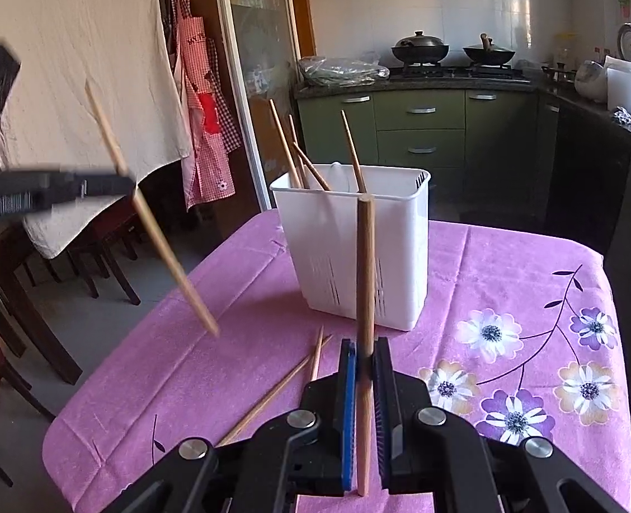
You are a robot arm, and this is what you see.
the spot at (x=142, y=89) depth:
110.0 cm
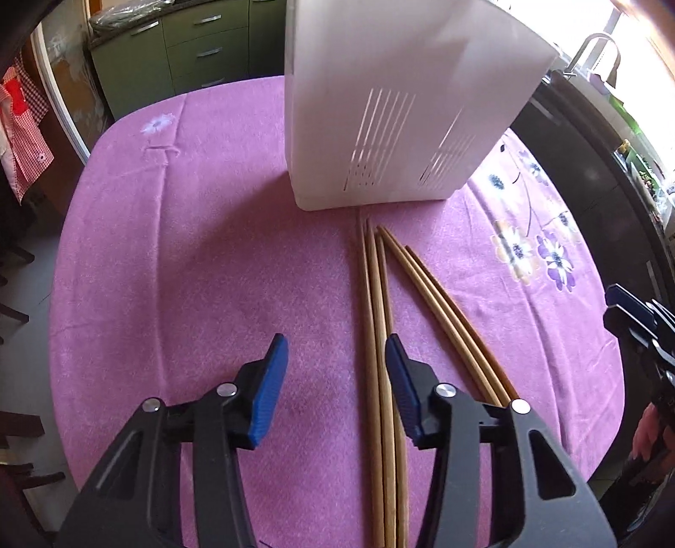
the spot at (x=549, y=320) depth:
17.3 cm
